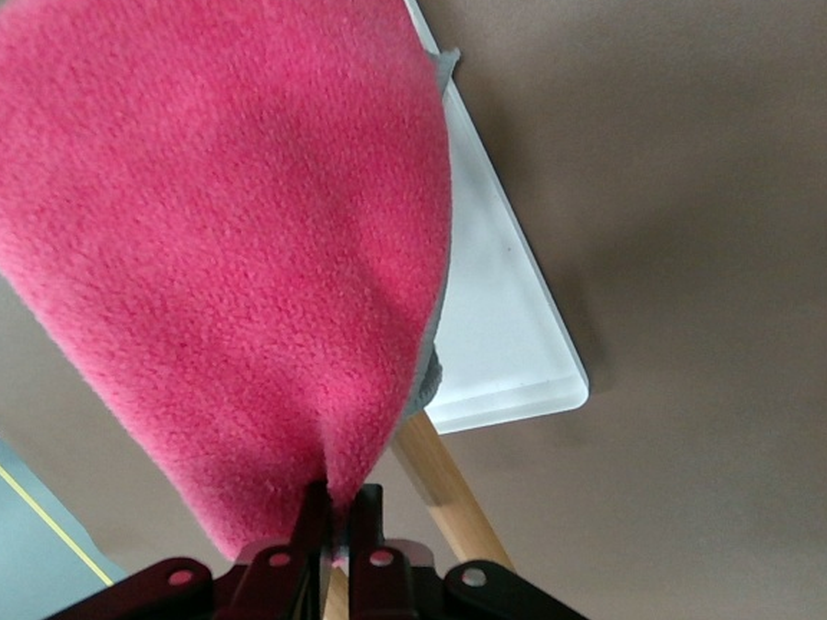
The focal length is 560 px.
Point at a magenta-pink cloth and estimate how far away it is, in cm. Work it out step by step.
Pixel: (190, 148)
Opposite edges: (58, 344), (424, 55)
Apparent size = sqrt((424 - 58)^2 + (344 - 55)^2) = 466 px
Physical size: about 11.5 cm
Depth = focal length * physical size / apparent size = 560 * 11.5 / 466 = 13.8 cm
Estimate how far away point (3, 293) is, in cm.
36.9
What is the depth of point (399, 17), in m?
0.144
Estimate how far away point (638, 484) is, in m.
0.271
